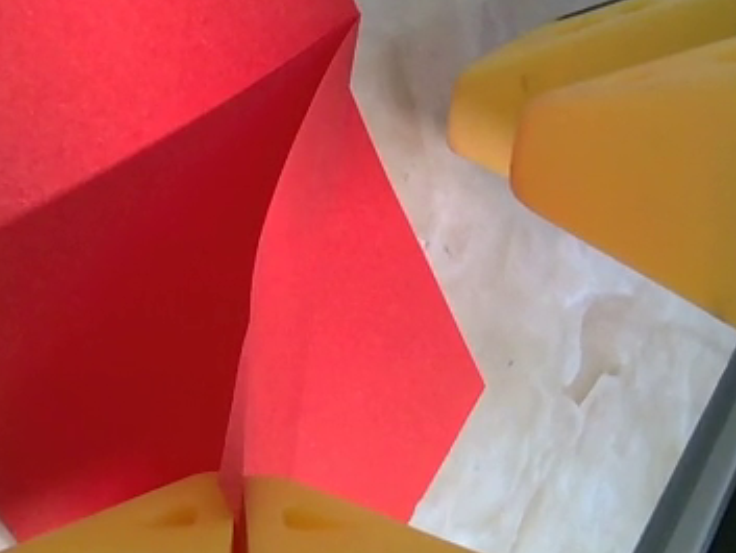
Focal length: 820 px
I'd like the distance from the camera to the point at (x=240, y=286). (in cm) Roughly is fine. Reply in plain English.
The point at (x=240, y=286) appears at a camera distance of 13 cm.
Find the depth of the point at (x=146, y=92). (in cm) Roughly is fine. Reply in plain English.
Looking through the camera, the point at (x=146, y=92) is about 12 cm away.
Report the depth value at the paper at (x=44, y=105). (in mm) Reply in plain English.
The estimated depth of the paper at (x=44, y=105) from the camera is 103 mm.
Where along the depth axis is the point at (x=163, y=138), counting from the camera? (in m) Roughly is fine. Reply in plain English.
Relative to the camera, the point at (x=163, y=138) sits at a depth of 0.12 m.
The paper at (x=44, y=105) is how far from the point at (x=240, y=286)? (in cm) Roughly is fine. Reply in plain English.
The segment joining the point at (x=240, y=286) and the paper at (x=44, y=105) has a length of 4 cm.
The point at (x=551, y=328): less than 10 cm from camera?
Nope
